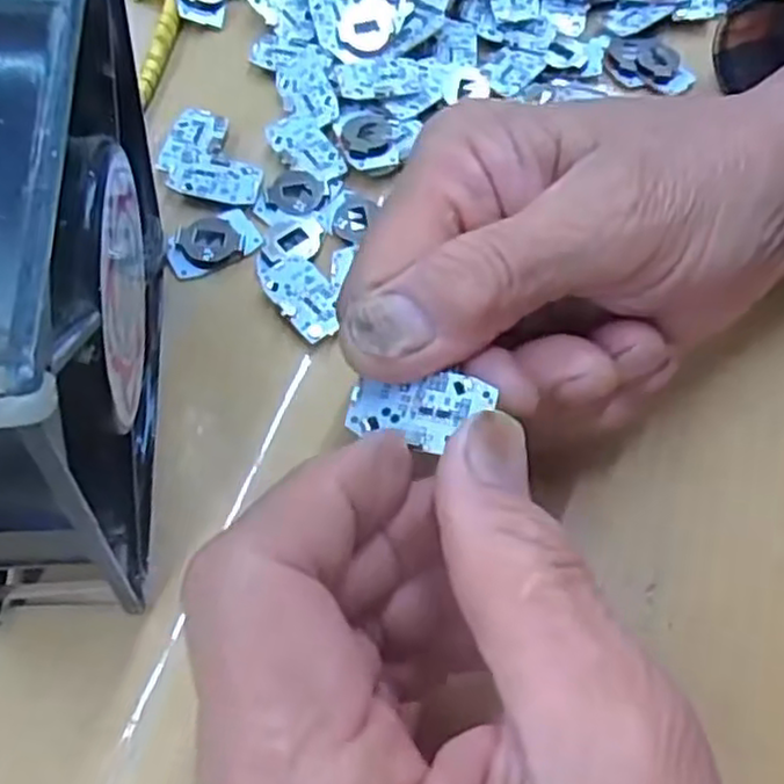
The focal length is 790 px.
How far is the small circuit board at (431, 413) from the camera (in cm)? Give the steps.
Edges: (362, 380), (487, 411)
Actual size ≈ 2.7 cm
Size in the image = sqrt((487 - 362)^2 + (411 - 380)^2) = 129 px
Distance from the camera = focal length * actual size / size in the image = 790 * 2.7 / 129 = 16.5 cm
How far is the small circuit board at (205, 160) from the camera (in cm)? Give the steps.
Edges: (161, 147), (262, 181)
Actual size ≈ 3.6 cm
Size in the image = sqrt((262 - 161)^2 + (181 - 147)^2) = 107 px
Distance from the camera = focal length * actual size / size in the image = 790 * 3.6 / 107 = 26.6 cm
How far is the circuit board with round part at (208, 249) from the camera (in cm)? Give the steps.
Edges: (167, 264), (255, 224)
Actual size ≈ 3.1 cm
Size in the image = sqrt((255 - 167)^2 + (264 - 224)^2) = 97 px
Distance from the camera = focal length * actual size / size in the image = 790 * 3.1 / 97 = 25.2 cm
